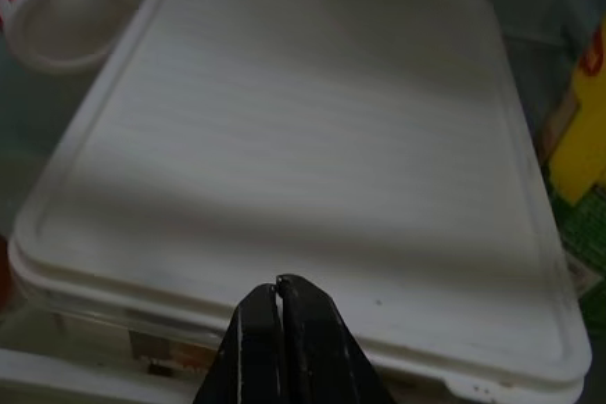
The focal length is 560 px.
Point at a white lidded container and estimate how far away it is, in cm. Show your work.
Pixel: (297, 128)
Edges: (83, 104), (552, 218)
Apparent size = √((552 - 83)² + (218 - 104)²) = 483 px
True size ≈ 18.3 cm
Distance from the camera = focal length × true size / apparent size = 560 × 18.3 / 483 = 21.2 cm
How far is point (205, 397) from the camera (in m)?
0.08
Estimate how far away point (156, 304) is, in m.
0.17
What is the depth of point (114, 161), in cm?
20.1
